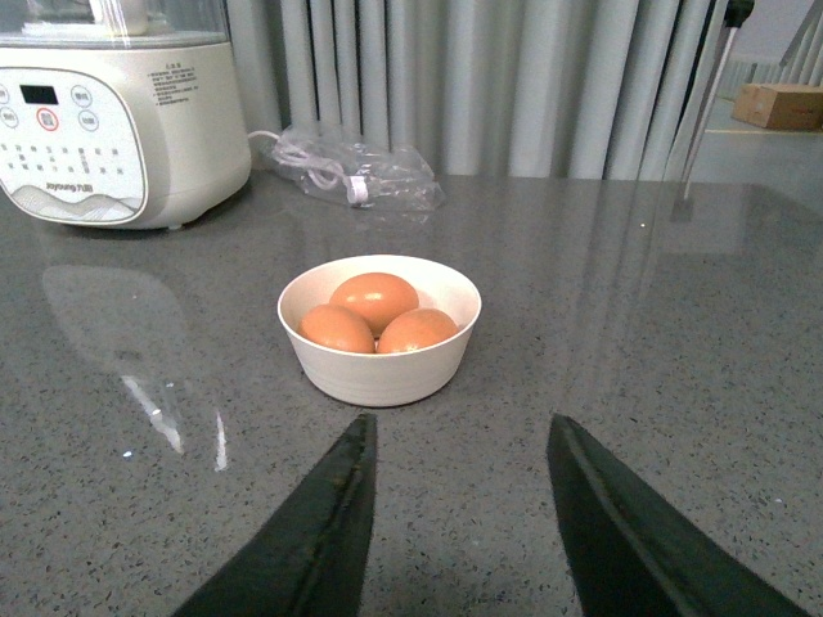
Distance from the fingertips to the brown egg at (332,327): 19.3 cm.
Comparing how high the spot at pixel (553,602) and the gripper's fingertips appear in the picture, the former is lower.
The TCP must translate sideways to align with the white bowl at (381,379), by 2.5 cm left.
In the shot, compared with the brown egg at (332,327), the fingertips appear lower.
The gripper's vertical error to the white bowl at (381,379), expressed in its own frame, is 9.5 cm down.
